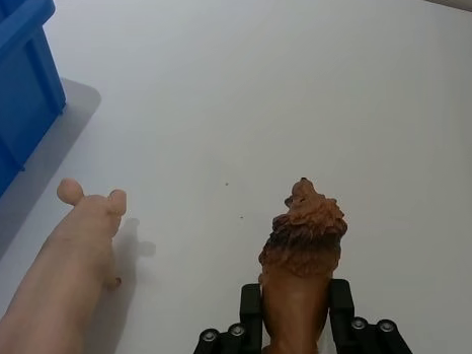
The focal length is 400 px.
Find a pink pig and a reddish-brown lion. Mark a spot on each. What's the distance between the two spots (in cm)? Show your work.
Pink pig: at (54, 305), depth ≈ 14.7 cm
Reddish-brown lion: at (301, 275), depth ≈ 16.0 cm
Difference in the image plane ≈ 9.3 cm
Depth difference = 16.0 − 14.7 = 1.3 cm
Straight-line distance = √(difference in the image plane² + depth difference²) = √(9.3² + 1.3²) = 9.4 cm
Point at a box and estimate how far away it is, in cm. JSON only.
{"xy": [2, 83], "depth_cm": 19.5}
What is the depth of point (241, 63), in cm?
31.7
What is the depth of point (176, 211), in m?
0.232
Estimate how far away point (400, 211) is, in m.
0.252
